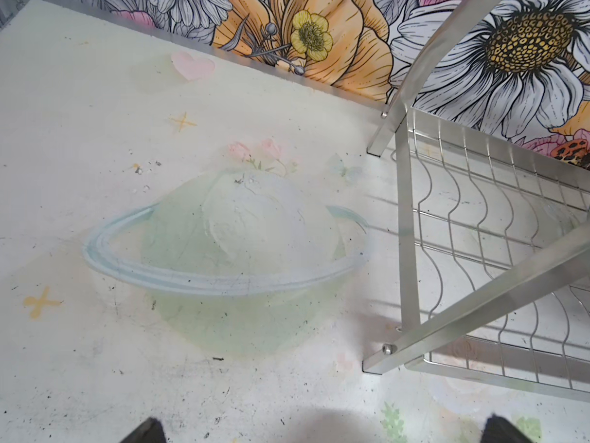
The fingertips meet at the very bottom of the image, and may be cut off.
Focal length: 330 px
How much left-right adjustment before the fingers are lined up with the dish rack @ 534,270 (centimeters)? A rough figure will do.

Just about 11 cm to the right.

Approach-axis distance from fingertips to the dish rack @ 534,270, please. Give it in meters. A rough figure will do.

Approximately 0.08 m.

